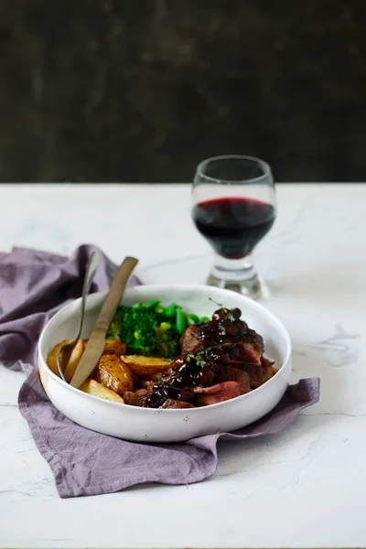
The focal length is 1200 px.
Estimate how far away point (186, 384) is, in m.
0.986
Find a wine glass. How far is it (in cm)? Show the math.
Location: (233, 217)
Edges: (231, 155), (237, 290)
Apparent size = sqrt((237 - 231)^2 + (290 - 155)^2) = 135 px
Actual size ≈ 13.7 cm
Distance = focal length * actual size / apparent size = 1200 * 13.7 / 135 = 121.8 cm
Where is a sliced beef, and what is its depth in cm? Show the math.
Location: (216, 392)
Edges: (196, 398), (239, 388)
Apparent size = sqrt((239 - 196)^2 + (398 - 388)^2) = 44 px
Actual size ≈ 3.6 cm
Distance = focal length * actual size / apparent size = 1200 * 3.6 / 44 = 98.2 cm
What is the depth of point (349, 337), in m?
1.159
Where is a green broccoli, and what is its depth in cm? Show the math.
Location: (149, 328)
Edges: (110, 325), (182, 331)
Apparent size = sqrt((182 - 110)^2 + (331 - 325)^2) = 72 px
Actual size ≈ 6.7 cm
Distance = focal length * actual size / apparent size = 1200 * 6.7 / 72 = 111.7 cm
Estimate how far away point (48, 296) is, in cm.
121.8
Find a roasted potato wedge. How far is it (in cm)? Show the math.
Location: (145, 364)
Edges: (121, 360), (168, 367)
Apparent size = sqrt((168 - 121)^2 + (367 - 360)^2) = 48 px
Actual size ≈ 4.2 cm
Distance = focal length * actual size / apparent size = 1200 * 4.2 / 48 = 105.0 cm
